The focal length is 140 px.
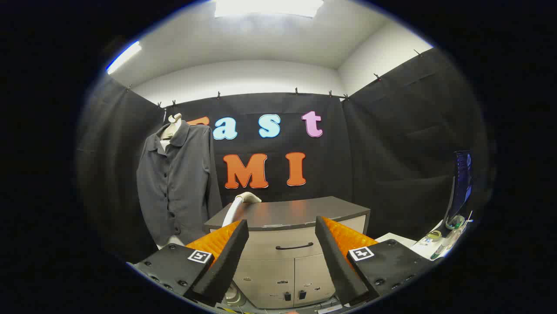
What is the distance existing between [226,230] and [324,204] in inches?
23.61

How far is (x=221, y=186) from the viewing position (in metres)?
1.191

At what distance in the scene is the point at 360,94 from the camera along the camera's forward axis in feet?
3.793

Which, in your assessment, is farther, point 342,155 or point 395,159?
point 342,155

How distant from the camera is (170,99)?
1258mm

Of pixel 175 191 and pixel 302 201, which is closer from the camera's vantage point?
pixel 175 191

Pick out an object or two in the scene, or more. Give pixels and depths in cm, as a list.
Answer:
- counter (287, 211): 56.5 cm

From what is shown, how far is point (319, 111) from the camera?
1384 millimetres

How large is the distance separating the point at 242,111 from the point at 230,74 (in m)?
0.782

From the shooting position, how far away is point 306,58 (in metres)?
1.588

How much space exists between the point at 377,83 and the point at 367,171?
98.6cm

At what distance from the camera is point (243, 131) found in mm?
1275

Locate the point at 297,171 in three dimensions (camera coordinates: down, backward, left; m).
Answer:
(0.091, -1.307, -0.141)

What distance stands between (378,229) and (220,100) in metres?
2.187

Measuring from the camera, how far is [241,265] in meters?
0.371

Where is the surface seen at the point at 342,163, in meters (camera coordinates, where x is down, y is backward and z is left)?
(0.009, -1.339, -0.596)

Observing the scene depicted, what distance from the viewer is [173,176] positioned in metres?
0.501

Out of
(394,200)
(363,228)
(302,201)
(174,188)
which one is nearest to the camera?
(363,228)
